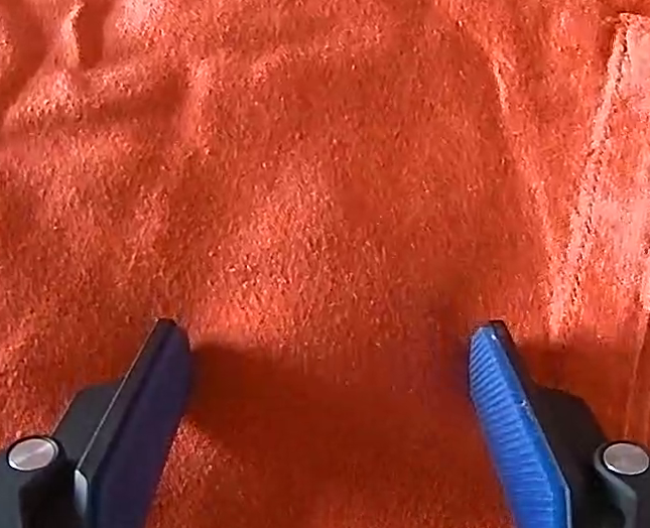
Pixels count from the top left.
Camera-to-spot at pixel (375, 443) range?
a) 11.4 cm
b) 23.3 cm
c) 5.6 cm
a

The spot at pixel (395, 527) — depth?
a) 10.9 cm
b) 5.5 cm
a

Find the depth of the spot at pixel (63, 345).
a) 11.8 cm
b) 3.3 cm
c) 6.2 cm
a

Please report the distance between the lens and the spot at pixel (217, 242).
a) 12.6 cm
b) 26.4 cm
a

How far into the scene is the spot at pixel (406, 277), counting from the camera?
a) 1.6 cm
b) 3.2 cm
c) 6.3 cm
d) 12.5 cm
d

